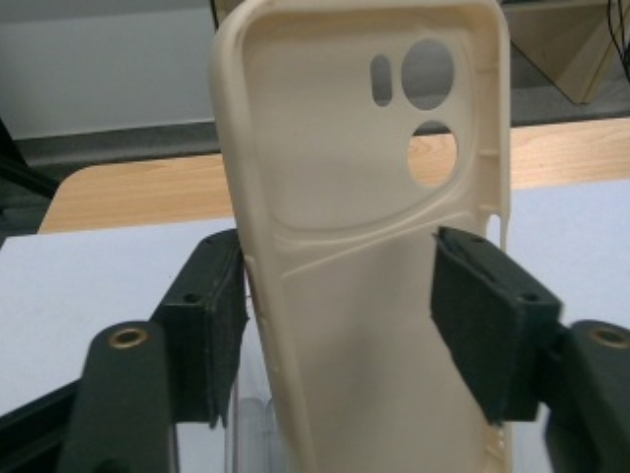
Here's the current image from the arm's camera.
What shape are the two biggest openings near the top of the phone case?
They are round.
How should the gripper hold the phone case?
Gently, by its side edges
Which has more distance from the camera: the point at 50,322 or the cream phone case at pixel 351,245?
The point at 50,322
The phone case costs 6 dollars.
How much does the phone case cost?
The phone case costs 6 dollars.
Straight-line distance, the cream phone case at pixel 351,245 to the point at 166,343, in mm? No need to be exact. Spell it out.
Sixty-two millimetres
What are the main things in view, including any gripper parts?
Phone case, gripper fingers, table, white sheet
